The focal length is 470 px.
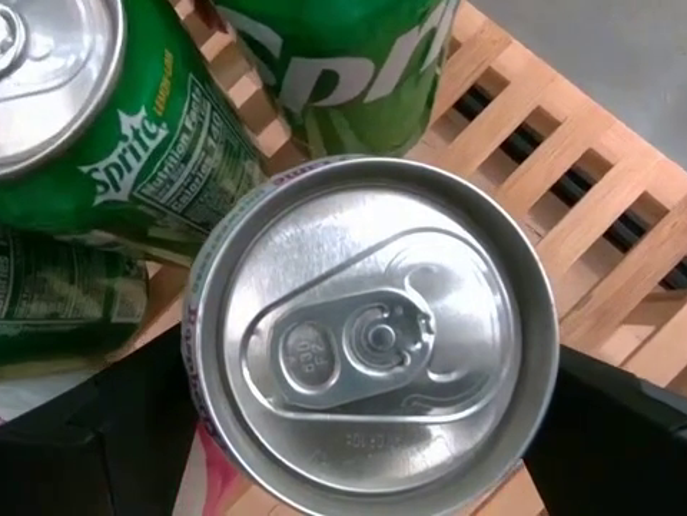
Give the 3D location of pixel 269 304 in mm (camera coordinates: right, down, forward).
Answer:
(-12, 7, 72)

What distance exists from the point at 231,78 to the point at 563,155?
148mm

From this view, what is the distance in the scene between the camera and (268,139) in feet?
0.675

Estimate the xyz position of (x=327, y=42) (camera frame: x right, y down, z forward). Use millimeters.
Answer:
(-4, -46, 98)

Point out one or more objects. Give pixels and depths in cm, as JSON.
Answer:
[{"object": "slats", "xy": [621, 187], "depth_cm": 19.2}, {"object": "pink-and-white can", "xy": [375, 337], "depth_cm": 7.2}]

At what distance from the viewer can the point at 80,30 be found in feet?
0.271

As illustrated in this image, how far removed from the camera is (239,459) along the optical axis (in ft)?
0.214

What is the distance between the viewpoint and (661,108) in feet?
3.783

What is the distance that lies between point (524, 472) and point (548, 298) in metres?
0.136

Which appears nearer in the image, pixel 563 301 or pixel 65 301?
pixel 65 301

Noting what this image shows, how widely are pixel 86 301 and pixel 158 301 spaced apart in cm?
4.8

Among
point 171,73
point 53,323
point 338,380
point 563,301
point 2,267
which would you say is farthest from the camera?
point 563,301

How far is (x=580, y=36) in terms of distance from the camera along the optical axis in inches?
47.04

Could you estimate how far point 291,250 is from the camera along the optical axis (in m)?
0.073

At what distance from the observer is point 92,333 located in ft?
0.535

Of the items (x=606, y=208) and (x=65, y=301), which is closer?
(x=65, y=301)

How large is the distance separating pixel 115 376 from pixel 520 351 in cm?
6.5

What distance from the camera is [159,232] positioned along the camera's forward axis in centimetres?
12.3
